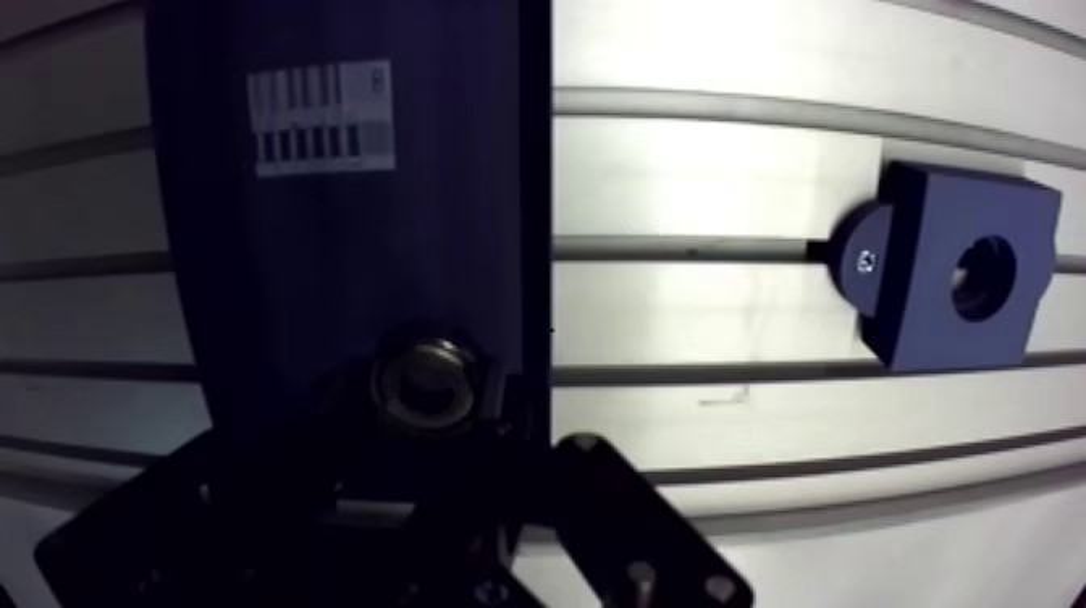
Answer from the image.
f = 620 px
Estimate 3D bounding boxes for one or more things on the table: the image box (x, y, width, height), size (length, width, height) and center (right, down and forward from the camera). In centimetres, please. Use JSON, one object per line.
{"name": "blue block with hole", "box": [861, 162, 199, 210], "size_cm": [8.3, 7.7, 2.5], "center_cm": [16.5, -1.6, 20.1]}

